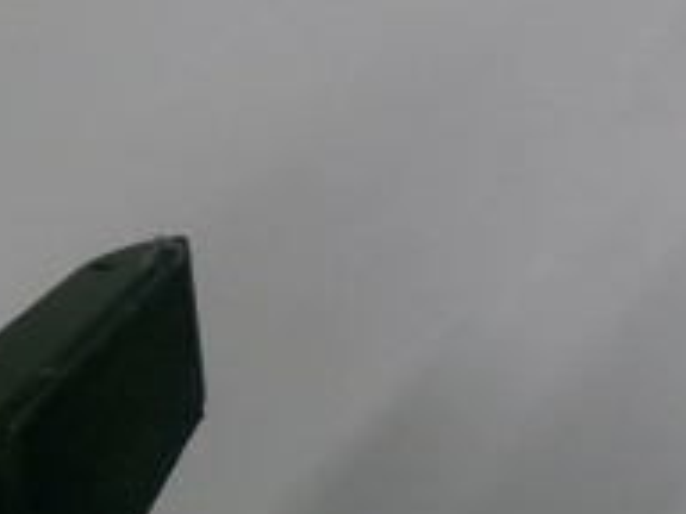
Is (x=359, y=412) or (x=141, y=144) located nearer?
(x=359, y=412)

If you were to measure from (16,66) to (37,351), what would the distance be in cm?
15.2

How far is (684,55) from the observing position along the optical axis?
15.8 centimetres

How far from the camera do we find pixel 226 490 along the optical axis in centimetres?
13.7

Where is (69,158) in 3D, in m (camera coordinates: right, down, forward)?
(-0.060, -0.022, 0.184)

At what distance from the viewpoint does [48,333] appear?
7.5cm

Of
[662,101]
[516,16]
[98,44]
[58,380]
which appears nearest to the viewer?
[58,380]

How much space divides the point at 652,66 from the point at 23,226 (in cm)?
14.0

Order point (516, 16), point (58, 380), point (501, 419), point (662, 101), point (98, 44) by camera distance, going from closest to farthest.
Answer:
1. point (58, 380)
2. point (501, 419)
3. point (662, 101)
4. point (516, 16)
5. point (98, 44)

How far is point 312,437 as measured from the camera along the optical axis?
138 millimetres

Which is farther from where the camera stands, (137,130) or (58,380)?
(137,130)

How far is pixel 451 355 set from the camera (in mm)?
139

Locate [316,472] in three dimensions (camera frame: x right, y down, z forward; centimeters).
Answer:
(-0.4, 3.6, 13.5)

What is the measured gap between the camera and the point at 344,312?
148mm

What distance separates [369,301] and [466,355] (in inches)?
0.85

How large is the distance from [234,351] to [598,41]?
0.10 meters

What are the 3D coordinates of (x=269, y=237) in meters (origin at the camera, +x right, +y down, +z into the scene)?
(-0.014, -0.004, 0.160)

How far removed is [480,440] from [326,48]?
0.327 ft

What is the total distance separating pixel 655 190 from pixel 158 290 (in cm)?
10.0

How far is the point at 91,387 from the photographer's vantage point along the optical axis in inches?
2.92

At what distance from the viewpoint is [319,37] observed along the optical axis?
18.5 cm

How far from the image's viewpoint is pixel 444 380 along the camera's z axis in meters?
0.14
